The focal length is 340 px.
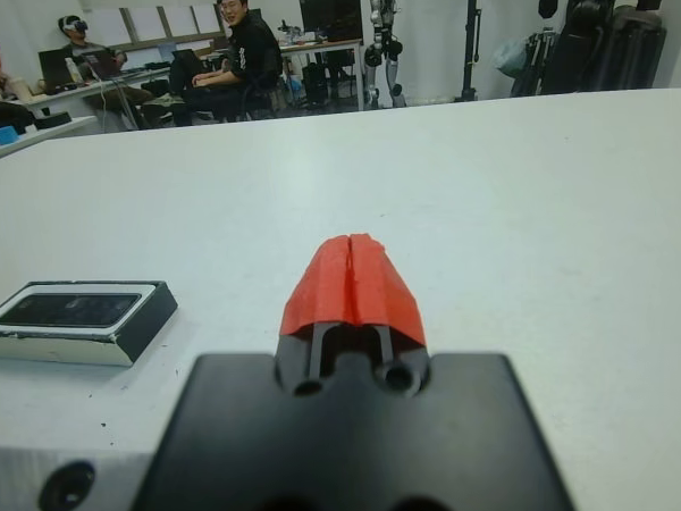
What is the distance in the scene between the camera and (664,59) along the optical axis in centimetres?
193.9

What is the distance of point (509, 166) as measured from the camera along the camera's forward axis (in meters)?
0.366

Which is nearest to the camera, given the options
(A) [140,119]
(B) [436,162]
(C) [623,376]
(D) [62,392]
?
(C) [623,376]

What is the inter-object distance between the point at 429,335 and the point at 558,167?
0.918 ft

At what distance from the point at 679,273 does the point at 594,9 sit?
5.514 feet

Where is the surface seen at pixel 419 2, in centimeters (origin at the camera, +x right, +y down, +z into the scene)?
(61.0, -194.6, 269.5)

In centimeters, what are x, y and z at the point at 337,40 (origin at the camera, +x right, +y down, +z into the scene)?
(-2.3, -189.3, 309.4)

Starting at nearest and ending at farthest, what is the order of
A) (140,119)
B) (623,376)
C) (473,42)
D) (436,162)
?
(623,376), (436,162), (473,42), (140,119)

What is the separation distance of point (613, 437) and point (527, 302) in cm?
7.9

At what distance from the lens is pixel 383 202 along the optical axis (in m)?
0.324

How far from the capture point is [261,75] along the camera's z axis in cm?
255.7

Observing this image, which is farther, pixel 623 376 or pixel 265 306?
pixel 265 306

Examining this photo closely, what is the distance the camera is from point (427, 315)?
18.7cm

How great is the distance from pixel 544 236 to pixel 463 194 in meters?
0.093

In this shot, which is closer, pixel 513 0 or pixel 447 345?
pixel 447 345

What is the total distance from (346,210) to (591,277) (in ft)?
0.642

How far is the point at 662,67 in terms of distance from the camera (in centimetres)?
196.4

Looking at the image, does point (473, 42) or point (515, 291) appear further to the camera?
point (473, 42)

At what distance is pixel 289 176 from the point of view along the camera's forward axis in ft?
1.369

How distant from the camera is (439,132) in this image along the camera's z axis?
0.515m

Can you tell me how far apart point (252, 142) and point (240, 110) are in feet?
7.568

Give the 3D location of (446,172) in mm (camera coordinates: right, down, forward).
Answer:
(116, -91, 373)

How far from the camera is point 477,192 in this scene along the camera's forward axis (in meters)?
0.319
